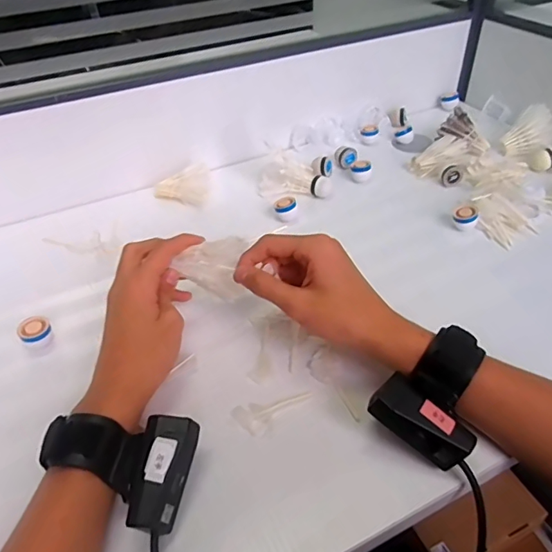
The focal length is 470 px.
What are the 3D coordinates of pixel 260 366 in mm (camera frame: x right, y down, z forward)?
(-14, 78, 408)

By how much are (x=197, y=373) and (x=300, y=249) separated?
139mm

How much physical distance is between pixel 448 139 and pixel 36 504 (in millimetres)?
610

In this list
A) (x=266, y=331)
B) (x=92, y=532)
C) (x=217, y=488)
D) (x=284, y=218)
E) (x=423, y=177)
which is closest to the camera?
(x=92, y=532)

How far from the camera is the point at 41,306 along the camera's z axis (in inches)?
18.84

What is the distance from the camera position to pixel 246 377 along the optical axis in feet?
1.310

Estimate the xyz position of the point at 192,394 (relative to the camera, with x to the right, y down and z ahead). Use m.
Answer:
(-0.068, 0.097, 0.387)

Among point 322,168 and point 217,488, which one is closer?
point 217,488

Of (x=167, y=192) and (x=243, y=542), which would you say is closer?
(x=243, y=542)

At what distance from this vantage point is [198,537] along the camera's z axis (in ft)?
1.012

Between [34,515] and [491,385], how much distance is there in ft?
1.003

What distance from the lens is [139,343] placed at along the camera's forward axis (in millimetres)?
356

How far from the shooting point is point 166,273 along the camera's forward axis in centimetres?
41.3

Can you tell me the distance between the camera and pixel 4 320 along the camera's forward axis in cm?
47.0

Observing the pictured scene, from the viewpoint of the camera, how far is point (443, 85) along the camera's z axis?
0.767 m

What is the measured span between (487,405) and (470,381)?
0.064ft

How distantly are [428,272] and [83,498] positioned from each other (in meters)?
0.449

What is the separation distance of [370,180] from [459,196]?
11.1cm

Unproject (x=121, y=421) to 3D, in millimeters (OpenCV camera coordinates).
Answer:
(-108, 101, 329)

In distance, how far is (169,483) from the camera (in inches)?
11.90

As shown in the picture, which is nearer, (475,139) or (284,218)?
(284,218)

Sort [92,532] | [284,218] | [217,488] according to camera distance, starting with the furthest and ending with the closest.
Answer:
1. [284,218]
2. [217,488]
3. [92,532]

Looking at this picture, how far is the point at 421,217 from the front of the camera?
56.5 cm
